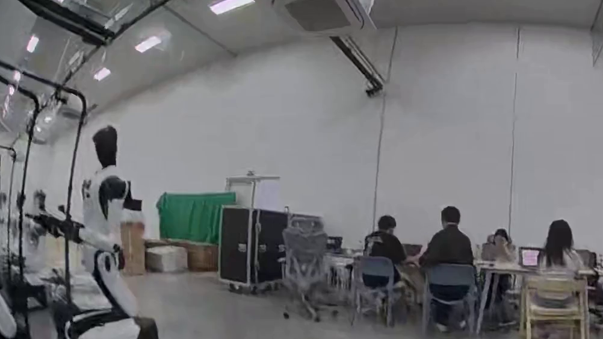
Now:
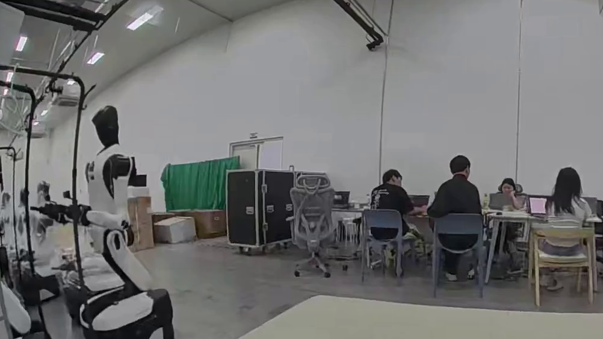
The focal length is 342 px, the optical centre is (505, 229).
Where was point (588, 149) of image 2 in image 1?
[583, 203]
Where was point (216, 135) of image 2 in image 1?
[213, 169]
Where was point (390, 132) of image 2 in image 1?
[385, 180]
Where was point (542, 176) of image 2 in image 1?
[534, 228]
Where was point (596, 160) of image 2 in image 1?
[591, 214]
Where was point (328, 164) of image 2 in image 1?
[323, 208]
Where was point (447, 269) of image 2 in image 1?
[438, 319]
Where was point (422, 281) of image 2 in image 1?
[412, 330]
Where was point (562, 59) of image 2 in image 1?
[557, 112]
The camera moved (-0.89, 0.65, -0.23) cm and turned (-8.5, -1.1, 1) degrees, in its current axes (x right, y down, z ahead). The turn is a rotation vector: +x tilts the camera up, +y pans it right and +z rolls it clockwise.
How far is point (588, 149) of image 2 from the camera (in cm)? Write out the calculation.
Match in image 1: (583, 203)
Lens distortion: small
Without the rotation = (583, 203) rotated by (8.5, 1.1, -1) degrees = (591, 149)
Parallax in x = 591 - 588 = 3 px, too small to triangulate
Depth by eye ≈ 597.7 cm
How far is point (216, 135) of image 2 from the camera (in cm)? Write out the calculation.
Match in image 1: (213, 169)
Lens distortion: too large to triangulate
Depth by eye ≈ 606.6 cm
